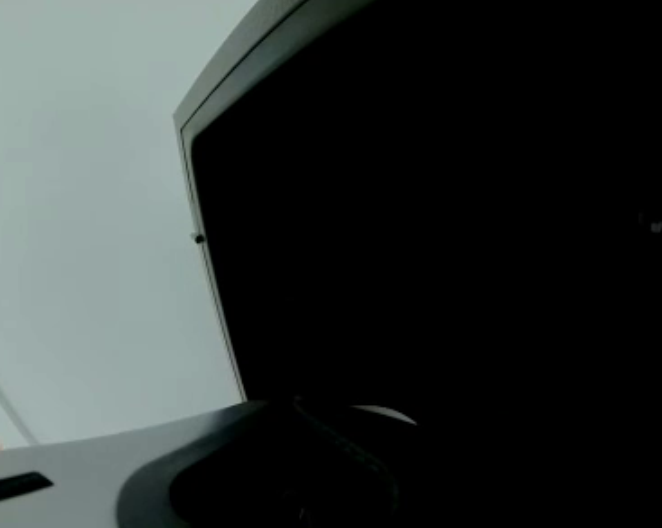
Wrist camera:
Please report the distance between the lens and the point at (56, 181). Roughly is fine. Tell me briefly.
It's roughly 43cm from the lens.

Now find how far the point at (65, 150) is from the point at (56, 181). Roughly is fine. Tell me briefly.
Roughly 8cm in a straight line.

What depth would a depth sensor at the camera report for the point at (302, 38)? Roughly is fine. Tell me briefly.
The depth is 7cm.

How far away from the viewer does the point at (128, 251) sit? Roughly is fine. Tell me briefly.
Its depth is about 57cm.

Give the depth of the point at (168, 285) relative to the camera. Roughly is fine. Tell me briefly.
65cm or so.

Looking at this photo, what's the depth of the point at (150, 262)? Roughly is fine. Tell me briefly.
About 61cm from the camera.

What's the camera's distance to the point at (65, 150)? Roughly is fine. Tell me briefly.
Estimated at 43cm.

How far does the camera sit from the point at (161, 91)? Roughly is fine. Tell me briefly.
Its depth is about 55cm.

